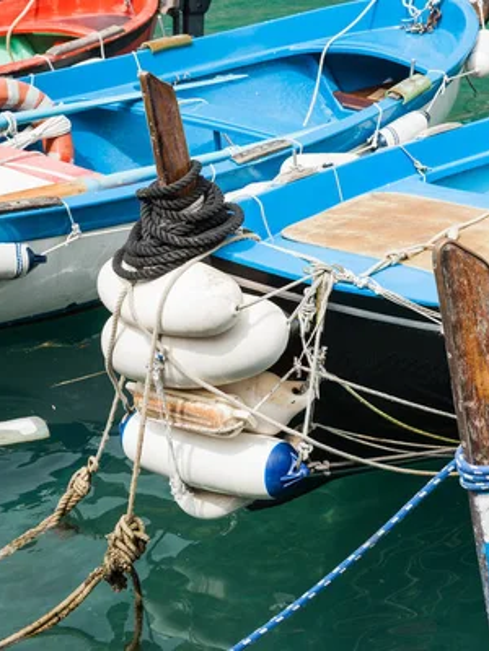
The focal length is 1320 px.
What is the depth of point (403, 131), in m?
8.062
